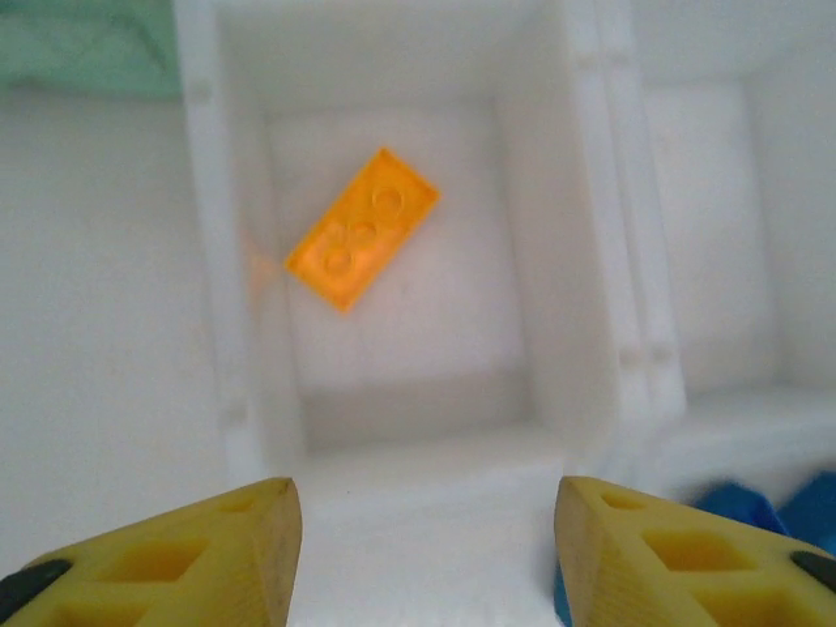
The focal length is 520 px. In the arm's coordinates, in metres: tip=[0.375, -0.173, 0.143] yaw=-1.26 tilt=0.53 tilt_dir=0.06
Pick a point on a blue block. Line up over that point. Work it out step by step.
Blue block: at (807, 515)
Where the gripper would land: (385, 415)
Gap right in the image ≈ 0.183 m
Gap up in the image ≈ -0.048 m
Image right, in the arm's axes = (cos(yaw), sin(yaw)) = (cos(-1.26), sin(-1.26)) = (0.306, -0.952)
Image up, in the arm's axes = (-sin(yaw), cos(yaw)) = (0.952, 0.306)
Move = gap right × image right + gap up × image up = 0.183 × (0.306, -0.952) + (-0.048) × (0.952, 0.306) = (0.010, -0.189) m
New position = tip + move = (0.375, -0.173) + (0.010, -0.189) = (0.385, -0.362) m
Length of the move = √(0.010² + (-0.189)²) = 0.189 m
Lined up before the move (within 0.02 m)? 0.189 ≥ 0.02, so no
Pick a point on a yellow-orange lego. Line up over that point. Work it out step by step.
Yellow-orange lego: at (387, 201)
Where the gripper would land: (385, 415)
Gap right in the image ≈ 0.002 m
Gap up in the image ≈ 0.088 m
Image right, in the arm's axes = (cos(yaw), sin(yaw)) = (cos(-1.26), sin(-1.26)) = (0.306, -0.952)
Image up, in the arm's axes = (-sin(yaw), cos(yaw)) = (0.952, 0.306)
Move = gap right × image right + gap up × image up = 0.002 × (0.306, -0.952) + 0.088 × (0.952, 0.306) = (0.084, 0.025) m
New position = tip + move = (0.375, -0.173) + (0.084, 0.025) = (0.459, -0.148) m
Length of the move = √(0.084² + 0.025²) = 0.088 m
Lined up before the move (within 0.02 m)? 0.088 ≥ 0.02, so no
